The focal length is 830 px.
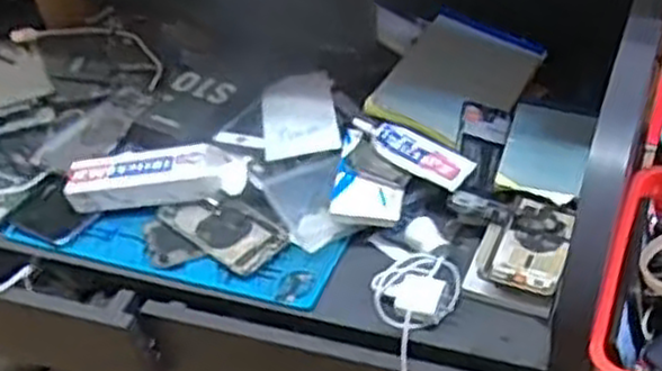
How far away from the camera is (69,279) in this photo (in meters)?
1.02

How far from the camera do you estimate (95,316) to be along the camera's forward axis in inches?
36.47

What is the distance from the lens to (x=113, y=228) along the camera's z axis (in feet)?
3.19

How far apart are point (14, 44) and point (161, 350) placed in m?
0.46

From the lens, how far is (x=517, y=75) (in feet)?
3.46

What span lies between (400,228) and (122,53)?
0.48 m

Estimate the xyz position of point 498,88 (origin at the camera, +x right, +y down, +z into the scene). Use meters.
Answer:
(0.218, -0.127, 1.081)

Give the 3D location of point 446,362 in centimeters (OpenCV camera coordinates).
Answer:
(11.1, 17.3, 79.7)

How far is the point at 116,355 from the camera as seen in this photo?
3.280ft

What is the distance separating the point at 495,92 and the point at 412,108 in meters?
0.17

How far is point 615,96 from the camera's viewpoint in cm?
77.9

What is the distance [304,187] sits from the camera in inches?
37.17

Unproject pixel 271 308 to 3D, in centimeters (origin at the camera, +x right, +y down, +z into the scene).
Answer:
(-5.6, 12.6, 86.5)

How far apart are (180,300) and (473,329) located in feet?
1.00

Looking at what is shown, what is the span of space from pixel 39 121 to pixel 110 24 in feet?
0.64

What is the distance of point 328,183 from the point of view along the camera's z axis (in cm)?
94.2

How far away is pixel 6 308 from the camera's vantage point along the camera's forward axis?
98.0 cm

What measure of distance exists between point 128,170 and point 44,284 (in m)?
0.17
